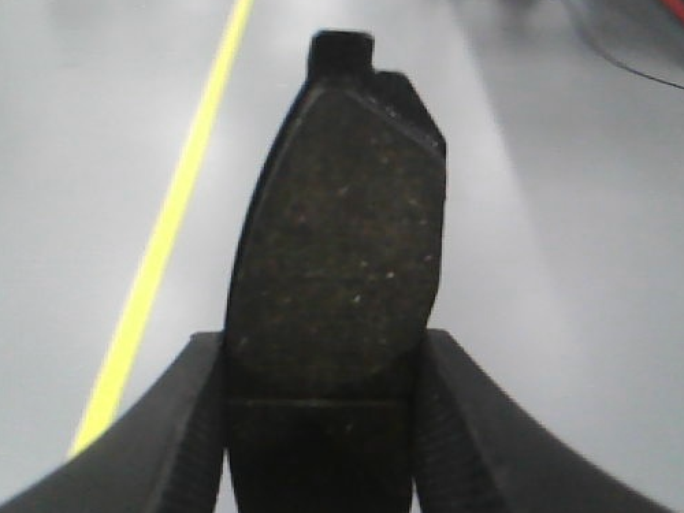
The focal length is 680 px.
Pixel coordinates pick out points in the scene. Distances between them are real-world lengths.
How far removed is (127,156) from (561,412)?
1444mm

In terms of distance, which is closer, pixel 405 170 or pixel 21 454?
pixel 405 170

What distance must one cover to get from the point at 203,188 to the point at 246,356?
6.197 ft

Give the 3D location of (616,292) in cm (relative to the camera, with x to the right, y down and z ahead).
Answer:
(66.6, 8.5, 168.5)

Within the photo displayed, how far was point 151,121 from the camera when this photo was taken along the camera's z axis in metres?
2.266

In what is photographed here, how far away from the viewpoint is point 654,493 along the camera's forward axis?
1.270 meters

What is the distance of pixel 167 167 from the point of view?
6.702 feet

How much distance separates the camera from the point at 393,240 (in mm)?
123

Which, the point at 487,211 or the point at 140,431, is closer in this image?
the point at 140,431

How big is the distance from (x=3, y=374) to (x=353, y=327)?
4.868 feet

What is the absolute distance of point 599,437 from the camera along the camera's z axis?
136.0 centimetres

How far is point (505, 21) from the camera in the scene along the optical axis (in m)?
3.095

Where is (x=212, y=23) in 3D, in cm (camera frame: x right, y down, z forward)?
(-58.0, -104.6, 296.5)

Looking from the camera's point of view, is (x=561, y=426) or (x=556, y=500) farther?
(x=561, y=426)

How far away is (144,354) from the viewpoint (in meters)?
1.460

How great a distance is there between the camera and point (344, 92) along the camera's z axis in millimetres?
116

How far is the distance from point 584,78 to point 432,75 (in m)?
0.587

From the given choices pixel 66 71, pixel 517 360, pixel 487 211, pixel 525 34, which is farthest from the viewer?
pixel 525 34

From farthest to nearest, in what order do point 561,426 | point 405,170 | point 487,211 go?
point 487,211 > point 561,426 > point 405,170

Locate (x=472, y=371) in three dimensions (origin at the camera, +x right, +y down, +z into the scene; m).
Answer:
(0.022, 0.019, 0.116)

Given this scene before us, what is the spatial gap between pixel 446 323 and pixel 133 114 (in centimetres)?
136.3

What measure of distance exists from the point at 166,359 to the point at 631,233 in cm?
126.5

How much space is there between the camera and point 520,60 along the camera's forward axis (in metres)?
2.745
